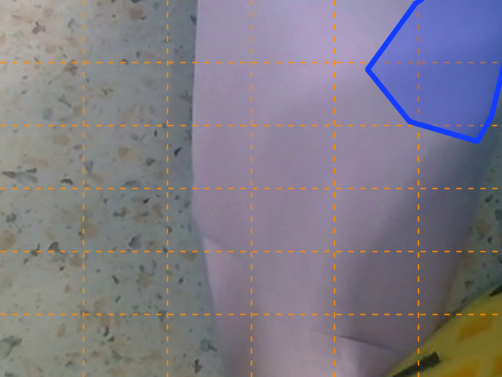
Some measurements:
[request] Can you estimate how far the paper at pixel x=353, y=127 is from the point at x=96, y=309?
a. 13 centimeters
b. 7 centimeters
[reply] b
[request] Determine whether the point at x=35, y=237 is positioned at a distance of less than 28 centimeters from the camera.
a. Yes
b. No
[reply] a
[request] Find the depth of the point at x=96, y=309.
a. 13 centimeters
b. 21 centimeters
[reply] a
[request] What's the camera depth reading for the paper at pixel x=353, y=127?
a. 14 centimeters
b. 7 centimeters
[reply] a
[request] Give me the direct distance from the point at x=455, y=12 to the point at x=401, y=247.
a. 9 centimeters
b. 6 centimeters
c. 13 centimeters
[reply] b
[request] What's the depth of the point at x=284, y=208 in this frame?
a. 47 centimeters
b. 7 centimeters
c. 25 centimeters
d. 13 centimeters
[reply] d
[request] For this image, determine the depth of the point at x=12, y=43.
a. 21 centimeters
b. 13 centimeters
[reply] b
